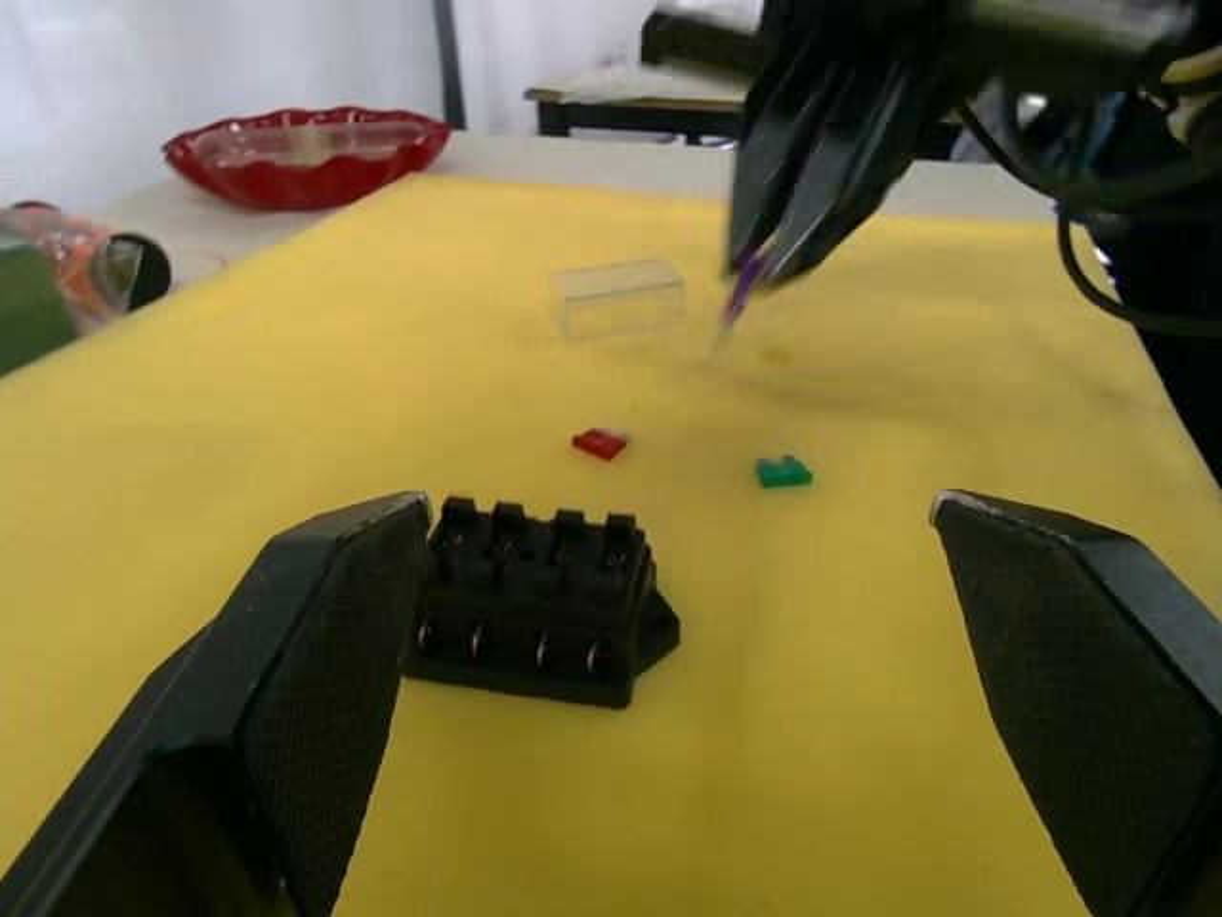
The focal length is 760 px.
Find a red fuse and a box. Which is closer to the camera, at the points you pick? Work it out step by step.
Red fuse: at (602, 446), depth: about 28.9 cm
Box: at (539, 602), depth: about 19.6 cm
Depths: 19.6 < 28.9
Closer to the camera: box
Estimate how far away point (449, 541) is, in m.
0.211
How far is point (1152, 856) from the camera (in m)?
0.062
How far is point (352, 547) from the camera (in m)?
0.077
